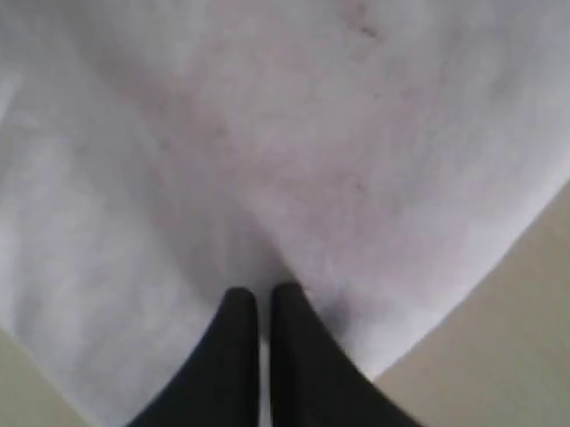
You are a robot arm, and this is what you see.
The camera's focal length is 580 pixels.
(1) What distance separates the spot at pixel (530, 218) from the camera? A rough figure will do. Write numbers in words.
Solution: One hundred thirty-three millimetres.
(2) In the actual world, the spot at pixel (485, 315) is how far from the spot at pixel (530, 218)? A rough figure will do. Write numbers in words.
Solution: Twenty-seven millimetres.
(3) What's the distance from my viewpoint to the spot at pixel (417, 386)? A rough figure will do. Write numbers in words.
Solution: One hundred fifty-six millimetres.
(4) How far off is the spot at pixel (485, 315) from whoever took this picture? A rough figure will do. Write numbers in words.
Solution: One hundred forty-five millimetres.
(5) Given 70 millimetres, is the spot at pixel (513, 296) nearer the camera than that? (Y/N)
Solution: N.
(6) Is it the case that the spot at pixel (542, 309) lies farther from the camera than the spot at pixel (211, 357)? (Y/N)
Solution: Y.
